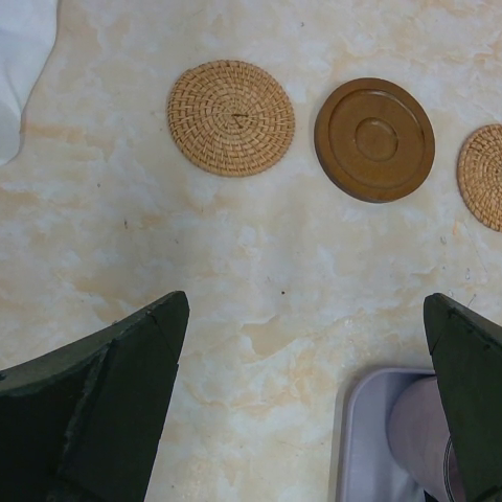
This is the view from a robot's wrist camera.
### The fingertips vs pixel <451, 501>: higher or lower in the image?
higher

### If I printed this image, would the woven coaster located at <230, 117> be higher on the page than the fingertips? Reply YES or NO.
YES

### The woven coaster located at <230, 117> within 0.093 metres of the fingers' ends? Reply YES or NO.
NO

